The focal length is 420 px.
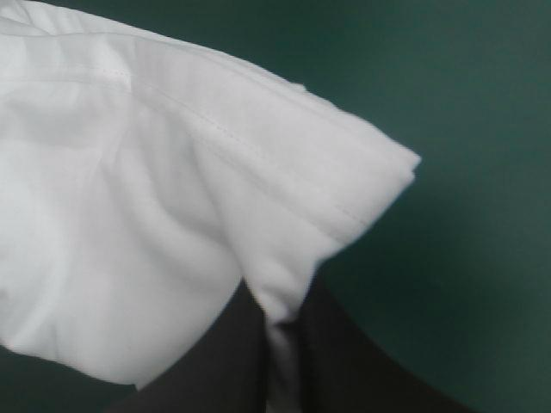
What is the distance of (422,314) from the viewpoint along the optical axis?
0.177 m

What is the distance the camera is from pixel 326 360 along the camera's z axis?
0.074 m

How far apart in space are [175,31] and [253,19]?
1.73 inches

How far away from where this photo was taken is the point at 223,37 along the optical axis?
0.212 meters

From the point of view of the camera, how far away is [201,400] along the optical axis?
0.062m

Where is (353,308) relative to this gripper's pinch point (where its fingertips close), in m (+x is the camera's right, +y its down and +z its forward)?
(0.033, 0.021, 0.064)

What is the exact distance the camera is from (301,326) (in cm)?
9.3

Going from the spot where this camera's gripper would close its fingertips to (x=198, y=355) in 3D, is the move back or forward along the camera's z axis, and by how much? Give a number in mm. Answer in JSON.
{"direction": "back", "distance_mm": 46}

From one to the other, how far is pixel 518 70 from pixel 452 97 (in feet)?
0.086

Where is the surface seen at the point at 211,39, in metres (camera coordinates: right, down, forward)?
(-0.032, -0.074, 0.214)

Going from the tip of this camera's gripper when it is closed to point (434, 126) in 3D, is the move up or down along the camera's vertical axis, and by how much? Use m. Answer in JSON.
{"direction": "up", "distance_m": 0.057}

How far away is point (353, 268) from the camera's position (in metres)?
0.187

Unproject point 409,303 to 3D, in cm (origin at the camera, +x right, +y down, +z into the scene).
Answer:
(5.6, 4.9, 17.9)

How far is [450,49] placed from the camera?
17.8cm

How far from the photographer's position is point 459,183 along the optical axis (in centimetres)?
17.5

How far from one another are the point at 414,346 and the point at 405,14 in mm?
140

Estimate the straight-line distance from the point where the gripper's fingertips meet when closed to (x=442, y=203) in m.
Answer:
0.091

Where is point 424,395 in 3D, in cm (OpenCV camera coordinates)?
(2.2, 3.1, 6.3)

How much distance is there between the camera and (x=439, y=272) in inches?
6.93

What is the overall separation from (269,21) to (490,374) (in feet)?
0.589

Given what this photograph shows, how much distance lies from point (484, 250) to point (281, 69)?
0.386ft

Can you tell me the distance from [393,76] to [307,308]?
0.411 feet
